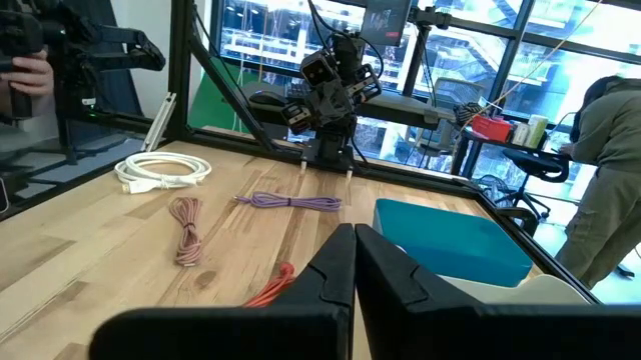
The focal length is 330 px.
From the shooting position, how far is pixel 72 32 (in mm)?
691

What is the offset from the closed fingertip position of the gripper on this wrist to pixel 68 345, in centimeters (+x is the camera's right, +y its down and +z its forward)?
(-21.3, 11.1, 14.2)

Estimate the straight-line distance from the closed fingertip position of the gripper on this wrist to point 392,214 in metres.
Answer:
0.395

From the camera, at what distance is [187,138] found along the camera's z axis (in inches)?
30.24

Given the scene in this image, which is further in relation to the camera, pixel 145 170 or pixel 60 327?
pixel 145 170

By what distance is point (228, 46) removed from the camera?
3.631 m

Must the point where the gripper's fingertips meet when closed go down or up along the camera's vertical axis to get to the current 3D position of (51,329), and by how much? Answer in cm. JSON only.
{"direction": "down", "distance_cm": 10.3}

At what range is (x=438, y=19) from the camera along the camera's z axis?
4.524 feet

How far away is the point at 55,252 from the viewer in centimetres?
34.3

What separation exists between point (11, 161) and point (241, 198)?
2.836 meters

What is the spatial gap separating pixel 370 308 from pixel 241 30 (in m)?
3.994

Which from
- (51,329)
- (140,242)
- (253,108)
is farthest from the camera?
(253,108)

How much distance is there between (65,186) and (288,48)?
344.4cm

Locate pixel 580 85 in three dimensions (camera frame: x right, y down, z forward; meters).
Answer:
(2.774, -1.046, 3.514)

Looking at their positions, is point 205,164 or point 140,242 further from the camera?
point 205,164

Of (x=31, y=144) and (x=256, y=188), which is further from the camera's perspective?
(x=31, y=144)

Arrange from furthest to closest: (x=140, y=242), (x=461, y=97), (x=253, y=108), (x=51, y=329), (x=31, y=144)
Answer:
(x=461, y=97)
(x=31, y=144)
(x=253, y=108)
(x=140, y=242)
(x=51, y=329)

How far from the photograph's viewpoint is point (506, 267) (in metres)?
0.376

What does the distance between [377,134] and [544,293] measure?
3.167 meters

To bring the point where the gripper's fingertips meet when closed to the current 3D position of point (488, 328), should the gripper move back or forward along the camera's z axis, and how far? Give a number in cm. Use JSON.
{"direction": "back", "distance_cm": 7.4}

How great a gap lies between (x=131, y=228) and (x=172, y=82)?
43.4cm

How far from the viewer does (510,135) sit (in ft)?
7.623

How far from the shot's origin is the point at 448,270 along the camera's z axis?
14.99 inches

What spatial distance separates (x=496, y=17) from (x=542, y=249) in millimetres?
3661

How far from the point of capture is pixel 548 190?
12.330ft

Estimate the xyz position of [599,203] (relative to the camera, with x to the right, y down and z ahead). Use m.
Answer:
(1.625, 0.136, 1.914)

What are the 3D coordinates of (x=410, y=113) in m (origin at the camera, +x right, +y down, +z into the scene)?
(0.289, -0.234, 1.125)
